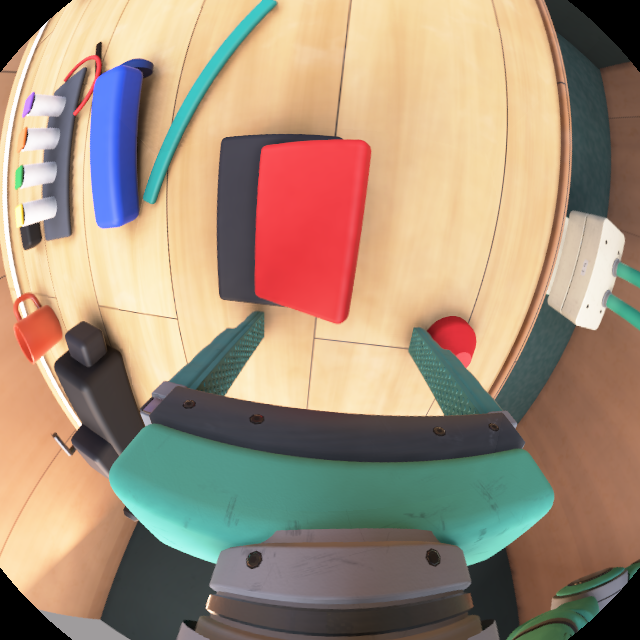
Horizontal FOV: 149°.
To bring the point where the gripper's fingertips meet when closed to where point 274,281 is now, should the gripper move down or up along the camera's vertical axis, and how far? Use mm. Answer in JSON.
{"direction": "up", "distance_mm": 32}

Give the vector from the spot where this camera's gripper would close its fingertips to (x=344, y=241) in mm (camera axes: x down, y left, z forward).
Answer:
(-45, 5, -104)

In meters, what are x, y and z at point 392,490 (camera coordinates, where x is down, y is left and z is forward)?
(0.041, -0.017, 0.046)

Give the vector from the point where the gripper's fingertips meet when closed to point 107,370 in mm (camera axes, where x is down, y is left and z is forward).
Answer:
(52, 280, 10)

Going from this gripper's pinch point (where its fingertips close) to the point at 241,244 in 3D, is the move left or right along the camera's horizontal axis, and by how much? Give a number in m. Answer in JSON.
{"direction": "left", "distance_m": 0.064}

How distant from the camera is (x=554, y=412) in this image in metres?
1.050

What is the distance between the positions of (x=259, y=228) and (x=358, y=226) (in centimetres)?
5.5

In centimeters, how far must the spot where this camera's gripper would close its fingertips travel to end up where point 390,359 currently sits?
5.8

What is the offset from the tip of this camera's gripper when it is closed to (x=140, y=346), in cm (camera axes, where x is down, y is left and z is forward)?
(2.2, 23.6, 3.4)

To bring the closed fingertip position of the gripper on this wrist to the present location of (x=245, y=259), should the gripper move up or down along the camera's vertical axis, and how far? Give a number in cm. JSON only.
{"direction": "up", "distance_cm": 4.8}

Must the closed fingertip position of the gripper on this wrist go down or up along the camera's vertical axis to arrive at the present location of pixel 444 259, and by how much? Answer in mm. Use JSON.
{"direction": "up", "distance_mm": 59}

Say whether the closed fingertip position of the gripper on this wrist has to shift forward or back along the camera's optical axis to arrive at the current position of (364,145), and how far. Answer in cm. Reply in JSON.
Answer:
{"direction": "back", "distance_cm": 12.5}

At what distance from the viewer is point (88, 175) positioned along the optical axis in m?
0.146

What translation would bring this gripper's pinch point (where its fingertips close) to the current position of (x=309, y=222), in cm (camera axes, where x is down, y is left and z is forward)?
(-5.6, 2.1, -10.0)

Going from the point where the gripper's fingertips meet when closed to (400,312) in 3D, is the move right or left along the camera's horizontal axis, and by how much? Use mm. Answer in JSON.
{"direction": "right", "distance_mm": 52}

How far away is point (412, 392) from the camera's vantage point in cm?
23.8

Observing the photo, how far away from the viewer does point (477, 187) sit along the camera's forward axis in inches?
5.65

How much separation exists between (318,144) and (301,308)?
83mm

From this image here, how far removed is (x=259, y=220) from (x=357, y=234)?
55 mm

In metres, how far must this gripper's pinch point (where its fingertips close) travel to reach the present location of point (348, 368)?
0.043
